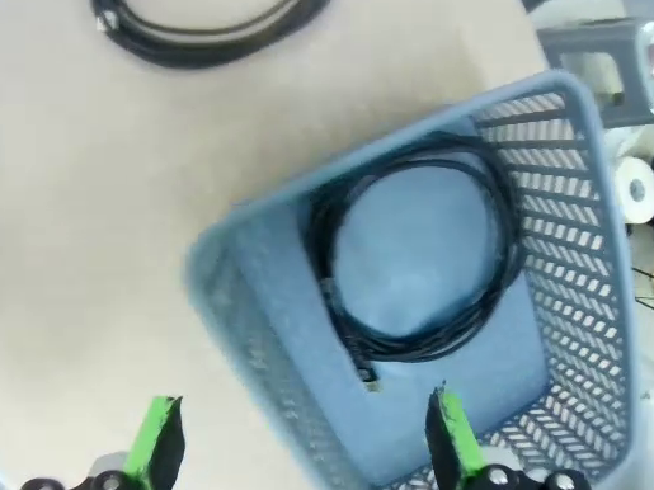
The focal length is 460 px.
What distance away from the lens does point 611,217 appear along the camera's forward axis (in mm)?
223

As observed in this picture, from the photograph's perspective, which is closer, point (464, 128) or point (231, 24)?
point (231, 24)

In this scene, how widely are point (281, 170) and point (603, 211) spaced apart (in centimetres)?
20.5

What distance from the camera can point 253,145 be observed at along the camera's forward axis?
0.299 m

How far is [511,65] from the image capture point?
12.60 inches

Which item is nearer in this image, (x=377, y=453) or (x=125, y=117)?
(x=125, y=117)

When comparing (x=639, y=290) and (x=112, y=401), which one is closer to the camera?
(x=112, y=401)

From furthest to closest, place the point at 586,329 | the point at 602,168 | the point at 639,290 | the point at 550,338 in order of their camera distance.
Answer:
the point at 639,290 > the point at 550,338 > the point at 586,329 > the point at 602,168

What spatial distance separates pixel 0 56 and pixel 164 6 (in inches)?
4.89

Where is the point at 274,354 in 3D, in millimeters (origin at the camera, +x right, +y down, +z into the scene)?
(-32, 68, 277)

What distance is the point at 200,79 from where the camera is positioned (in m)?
0.282

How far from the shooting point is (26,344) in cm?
29.5

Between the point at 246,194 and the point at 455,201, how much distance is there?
150mm

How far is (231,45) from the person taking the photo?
272 millimetres

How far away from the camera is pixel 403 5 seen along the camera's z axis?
0.295 meters

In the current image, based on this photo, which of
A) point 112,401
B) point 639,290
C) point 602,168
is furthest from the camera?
point 639,290

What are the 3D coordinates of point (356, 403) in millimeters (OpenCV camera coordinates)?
(24, 126, 353)

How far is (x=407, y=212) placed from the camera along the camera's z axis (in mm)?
326

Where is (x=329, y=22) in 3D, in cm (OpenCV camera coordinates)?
(0.3, -15.2, 28.9)

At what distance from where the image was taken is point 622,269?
0.233 meters

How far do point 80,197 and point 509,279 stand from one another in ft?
1.047

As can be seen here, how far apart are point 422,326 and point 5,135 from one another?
1.123ft

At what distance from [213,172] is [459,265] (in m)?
0.193
